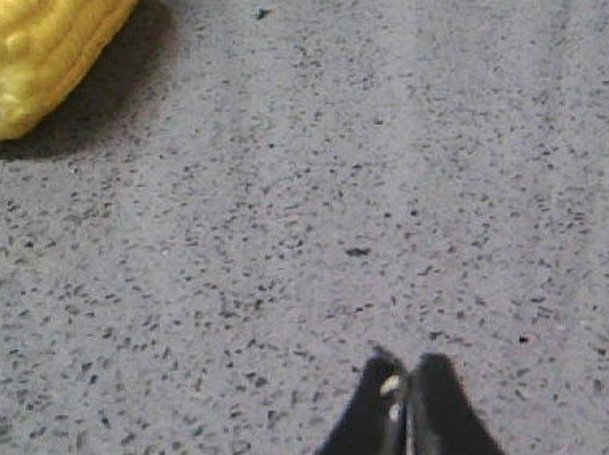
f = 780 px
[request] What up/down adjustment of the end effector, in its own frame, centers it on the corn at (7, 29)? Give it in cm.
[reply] 3.8 up
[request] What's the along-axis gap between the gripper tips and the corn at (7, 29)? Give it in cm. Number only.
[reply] 12.3
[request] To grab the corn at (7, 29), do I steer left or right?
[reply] left
